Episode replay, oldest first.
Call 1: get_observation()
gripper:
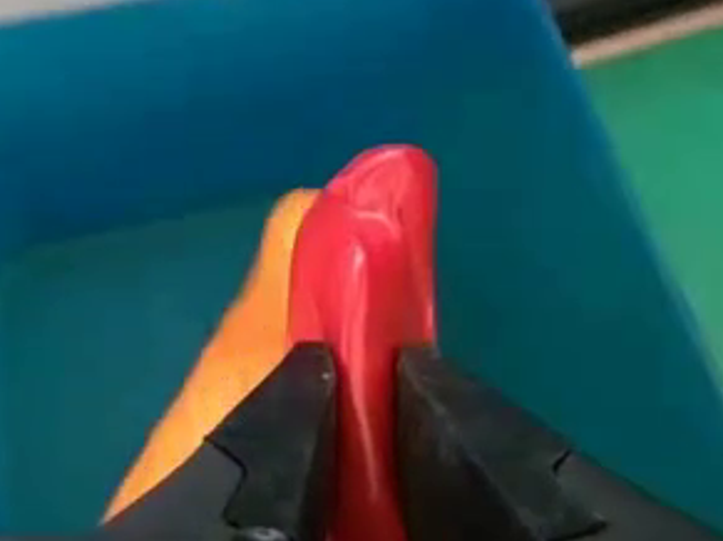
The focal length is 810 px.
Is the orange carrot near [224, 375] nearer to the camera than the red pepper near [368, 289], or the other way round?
That's the red pepper.
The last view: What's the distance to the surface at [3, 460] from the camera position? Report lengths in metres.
The depth is 0.169 m.
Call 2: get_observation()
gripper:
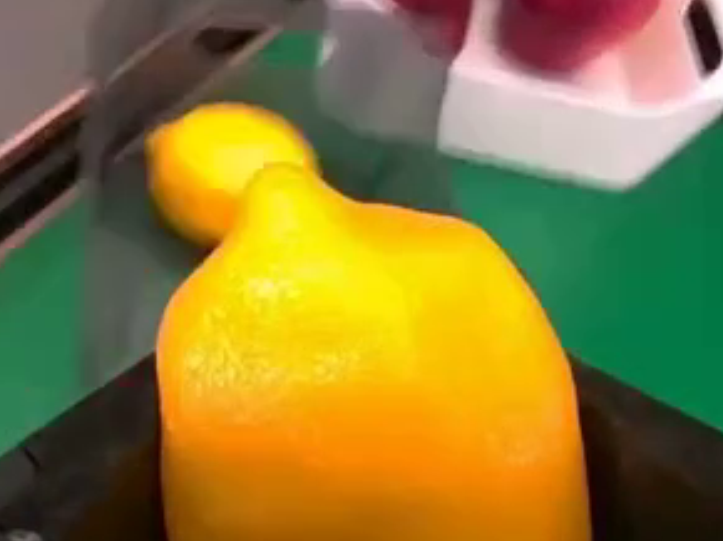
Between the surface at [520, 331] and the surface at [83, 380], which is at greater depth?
That would be the surface at [83, 380].
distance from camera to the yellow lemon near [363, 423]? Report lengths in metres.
Around 0.080 m.
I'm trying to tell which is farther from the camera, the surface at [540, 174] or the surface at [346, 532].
The farther one is the surface at [540, 174].
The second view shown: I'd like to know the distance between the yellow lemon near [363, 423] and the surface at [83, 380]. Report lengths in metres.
I'd say 0.241 m.
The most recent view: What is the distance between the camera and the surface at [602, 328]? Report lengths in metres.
The camera is 0.386 m from the surface at [602, 328].
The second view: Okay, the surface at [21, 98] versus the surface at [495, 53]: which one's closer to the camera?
The surface at [495, 53] is the nearer one.
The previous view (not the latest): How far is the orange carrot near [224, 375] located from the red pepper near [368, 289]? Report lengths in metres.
That's roughly 0.043 m.
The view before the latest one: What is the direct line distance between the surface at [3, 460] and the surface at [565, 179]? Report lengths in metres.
It's about 0.130 m.
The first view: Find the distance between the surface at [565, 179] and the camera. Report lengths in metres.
It's about 0.147 m away.
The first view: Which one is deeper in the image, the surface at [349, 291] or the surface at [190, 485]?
The surface at [349, 291] is more distant.
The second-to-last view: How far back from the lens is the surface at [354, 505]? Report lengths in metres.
0.096 m.
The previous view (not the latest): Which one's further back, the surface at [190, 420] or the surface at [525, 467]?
It would be the surface at [190, 420].
